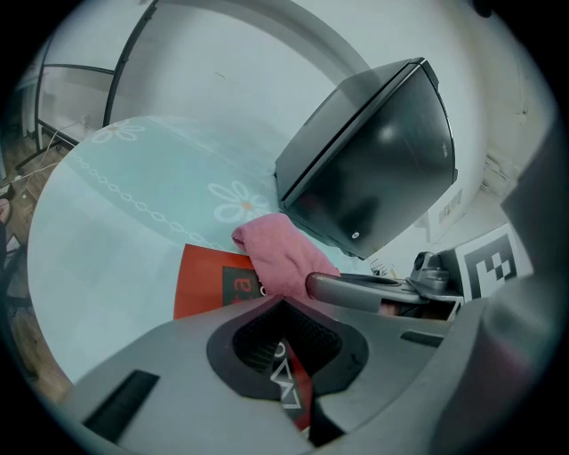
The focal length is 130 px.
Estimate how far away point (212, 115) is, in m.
0.56
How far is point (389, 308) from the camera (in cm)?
7.3
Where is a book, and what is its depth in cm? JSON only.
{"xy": [209, 283], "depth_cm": 9.1}
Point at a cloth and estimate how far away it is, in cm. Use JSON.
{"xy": [283, 252], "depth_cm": 13.3}
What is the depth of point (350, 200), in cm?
27.0
